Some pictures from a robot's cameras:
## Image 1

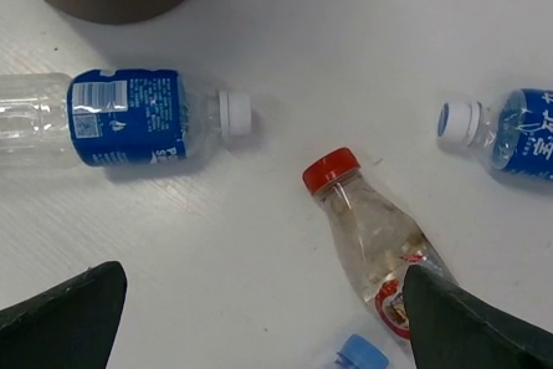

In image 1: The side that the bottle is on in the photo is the right.
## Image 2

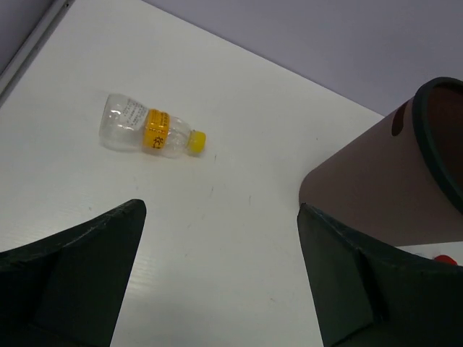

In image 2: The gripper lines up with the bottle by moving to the left.
